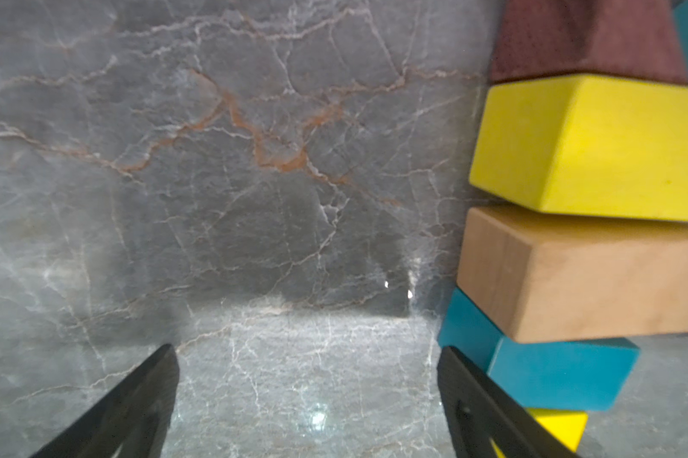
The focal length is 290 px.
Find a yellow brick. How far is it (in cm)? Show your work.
Location: (589, 144)
Edge pixels: (587, 214), (596, 75)
Apparent size = sqrt((596 - 587)^2 + (214 - 75)^2) = 139 px
Real size ≈ 2.9 cm
Depth = focal length * real size / apparent size = 290 * 2.9 / 139 = 6.1 cm
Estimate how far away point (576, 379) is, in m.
0.085
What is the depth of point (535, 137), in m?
0.069
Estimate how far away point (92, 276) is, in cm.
9.1
